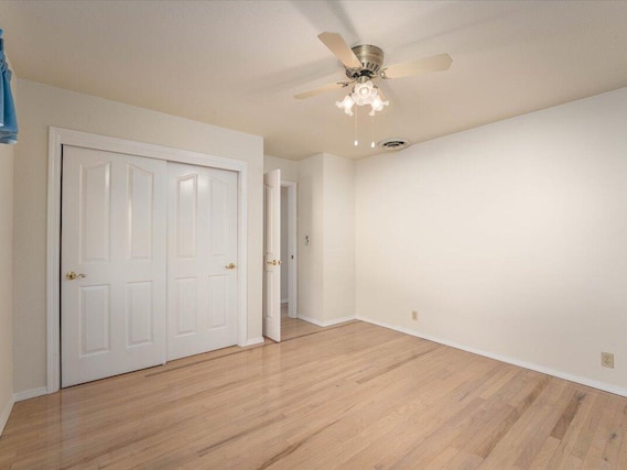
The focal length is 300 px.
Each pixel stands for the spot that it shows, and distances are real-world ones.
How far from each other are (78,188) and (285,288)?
12.9 feet

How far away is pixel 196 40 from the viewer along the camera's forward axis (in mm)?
1872

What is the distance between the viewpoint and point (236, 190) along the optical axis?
3.52m

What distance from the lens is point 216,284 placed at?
134 inches

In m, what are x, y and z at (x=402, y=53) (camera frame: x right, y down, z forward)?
(0.59, -1.20, 1.99)

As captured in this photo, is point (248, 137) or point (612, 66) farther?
point (248, 137)

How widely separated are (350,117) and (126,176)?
221 centimetres

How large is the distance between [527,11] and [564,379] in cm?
292

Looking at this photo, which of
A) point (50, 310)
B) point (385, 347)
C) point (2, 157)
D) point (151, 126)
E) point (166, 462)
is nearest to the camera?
point (166, 462)

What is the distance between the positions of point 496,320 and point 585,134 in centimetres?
191

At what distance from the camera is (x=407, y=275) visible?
3.99 m

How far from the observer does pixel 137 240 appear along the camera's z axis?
114 inches

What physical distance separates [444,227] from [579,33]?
2137 mm

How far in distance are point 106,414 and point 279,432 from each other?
1.27 meters

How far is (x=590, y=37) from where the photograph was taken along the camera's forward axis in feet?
5.90

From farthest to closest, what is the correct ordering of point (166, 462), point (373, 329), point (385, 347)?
point (373, 329)
point (385, 347)
point (166, 462)

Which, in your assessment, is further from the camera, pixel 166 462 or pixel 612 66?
pixel 612 66

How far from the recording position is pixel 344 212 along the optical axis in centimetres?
459

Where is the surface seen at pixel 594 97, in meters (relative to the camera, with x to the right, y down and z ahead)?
(2.40, -1.18, 2.55)

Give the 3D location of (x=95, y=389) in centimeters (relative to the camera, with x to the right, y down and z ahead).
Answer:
(-180, 128, 255)

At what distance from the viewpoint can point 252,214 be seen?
140 inches

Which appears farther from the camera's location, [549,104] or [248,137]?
[248,137]

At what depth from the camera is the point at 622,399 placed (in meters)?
2.35
